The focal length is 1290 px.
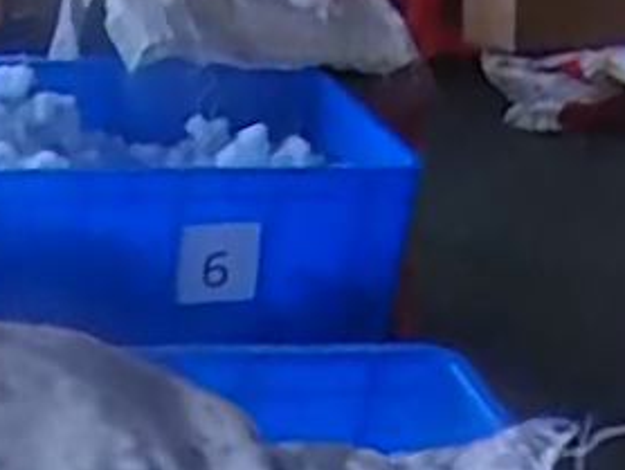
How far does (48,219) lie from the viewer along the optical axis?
1.364 meters

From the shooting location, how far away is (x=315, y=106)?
186.4 cm

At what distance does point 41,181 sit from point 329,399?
1.394 ft

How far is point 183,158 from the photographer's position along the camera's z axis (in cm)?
176.5

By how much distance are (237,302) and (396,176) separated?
0.251 metres

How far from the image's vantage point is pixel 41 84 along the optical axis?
1.647 metres

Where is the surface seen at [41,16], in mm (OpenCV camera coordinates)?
(-422, -340, 1974)

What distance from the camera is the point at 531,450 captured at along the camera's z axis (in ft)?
1.187

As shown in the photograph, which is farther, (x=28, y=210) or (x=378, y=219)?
(x=378, y=219)

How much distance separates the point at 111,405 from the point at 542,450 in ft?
0.391

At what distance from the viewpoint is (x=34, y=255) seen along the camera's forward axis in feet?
4.539

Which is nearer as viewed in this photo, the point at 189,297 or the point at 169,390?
the point at 169,390

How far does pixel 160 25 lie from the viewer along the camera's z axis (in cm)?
179.7

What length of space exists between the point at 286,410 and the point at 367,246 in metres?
0.560

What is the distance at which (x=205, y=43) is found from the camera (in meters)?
1.819

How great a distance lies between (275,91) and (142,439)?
153.1cm

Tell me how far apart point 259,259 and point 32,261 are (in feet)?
0.921

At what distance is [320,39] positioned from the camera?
193.8cm

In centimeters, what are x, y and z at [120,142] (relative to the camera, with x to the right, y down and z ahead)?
(-25.7, -12.3, 170.5)

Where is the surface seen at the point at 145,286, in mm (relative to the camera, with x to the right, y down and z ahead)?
(-192, 59, 1467)

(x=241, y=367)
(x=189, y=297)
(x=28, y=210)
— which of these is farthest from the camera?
(x=189, y=297)

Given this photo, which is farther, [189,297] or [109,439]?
[189,297]

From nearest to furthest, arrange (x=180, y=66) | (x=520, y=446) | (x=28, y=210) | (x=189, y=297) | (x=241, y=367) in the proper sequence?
1. (x=520, y=446)
2. (x=241, y=367)
3. (x=28, y=210)
4. (x=189, y=297)
5. (x=180, y=66)
